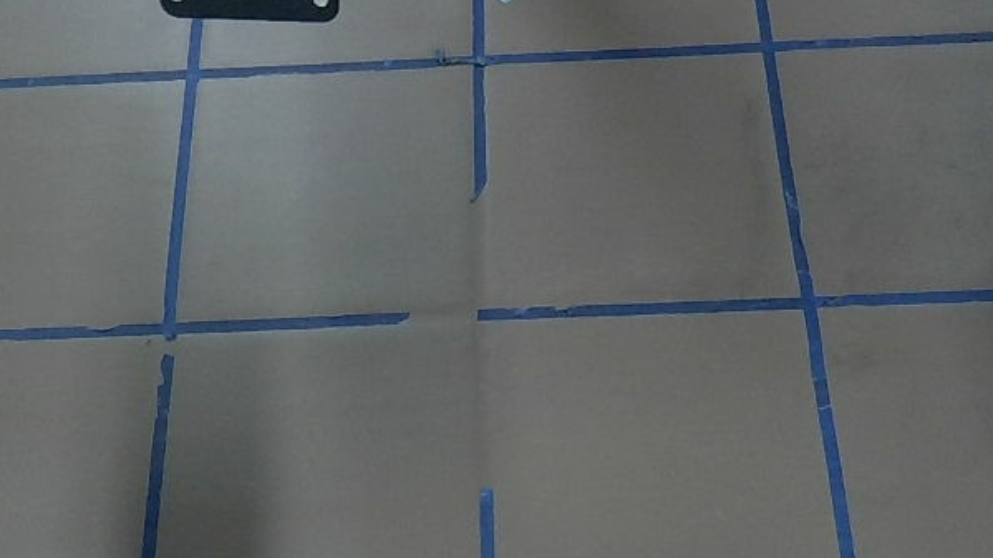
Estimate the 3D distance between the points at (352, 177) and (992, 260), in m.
0.500
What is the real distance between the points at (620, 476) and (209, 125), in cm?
45.1
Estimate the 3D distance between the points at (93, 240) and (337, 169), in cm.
20.4
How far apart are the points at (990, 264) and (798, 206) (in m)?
0.148
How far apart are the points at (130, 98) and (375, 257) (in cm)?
27.0
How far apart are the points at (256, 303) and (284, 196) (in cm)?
9.8
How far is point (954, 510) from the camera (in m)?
0.802
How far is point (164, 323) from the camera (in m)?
0.898
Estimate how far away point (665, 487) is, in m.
0.825
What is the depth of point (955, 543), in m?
0.795
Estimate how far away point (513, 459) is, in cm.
83.5
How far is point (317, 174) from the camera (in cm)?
94.5
